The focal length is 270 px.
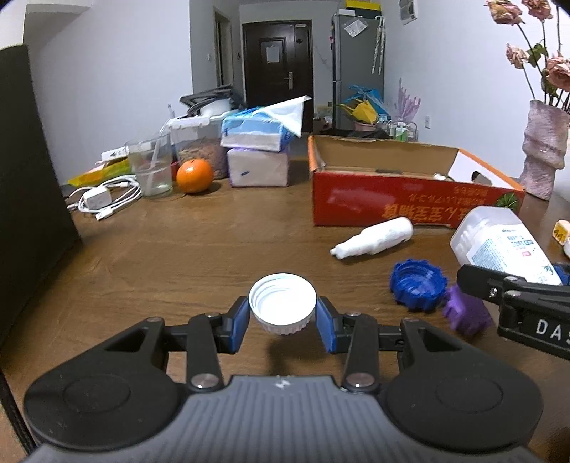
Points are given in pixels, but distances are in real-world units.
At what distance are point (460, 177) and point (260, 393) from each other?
0.561 metres

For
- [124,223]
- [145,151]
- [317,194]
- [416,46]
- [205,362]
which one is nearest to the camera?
[205,362]

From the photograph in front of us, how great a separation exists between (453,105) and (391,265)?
1.552 metres

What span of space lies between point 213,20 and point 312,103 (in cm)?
230.5

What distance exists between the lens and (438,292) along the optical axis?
19.8 cm

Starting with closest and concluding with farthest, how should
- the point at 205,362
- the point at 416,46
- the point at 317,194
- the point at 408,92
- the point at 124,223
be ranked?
the point at 205,362 → the point at 317,194 → the point at 124,223 → the point at 416,46 → the point at 408,92

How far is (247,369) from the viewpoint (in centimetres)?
17.2

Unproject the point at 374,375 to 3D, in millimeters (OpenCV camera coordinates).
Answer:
(24, 36, 61)

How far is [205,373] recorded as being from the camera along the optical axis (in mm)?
63

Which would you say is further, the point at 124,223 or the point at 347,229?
the point at 124,223

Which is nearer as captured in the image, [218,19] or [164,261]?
[164,261]

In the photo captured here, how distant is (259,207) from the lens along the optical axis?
38.7 centimetres

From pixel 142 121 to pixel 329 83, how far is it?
3.137m

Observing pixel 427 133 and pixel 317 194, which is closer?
pixel 317 194

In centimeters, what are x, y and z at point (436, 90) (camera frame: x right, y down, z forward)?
(103.7, -99.6, 138.8)

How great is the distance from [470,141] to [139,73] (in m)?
2.965

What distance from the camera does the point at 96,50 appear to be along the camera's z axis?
1.888 m

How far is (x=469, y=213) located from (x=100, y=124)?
3.457 meters

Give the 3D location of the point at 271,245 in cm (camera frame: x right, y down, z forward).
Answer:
(-1.3, 0.8, 30.3)

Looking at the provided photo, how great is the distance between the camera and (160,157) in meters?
0.421

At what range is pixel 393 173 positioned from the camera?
0.503 metres

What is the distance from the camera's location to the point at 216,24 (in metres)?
2.567

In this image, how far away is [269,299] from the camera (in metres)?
0.160
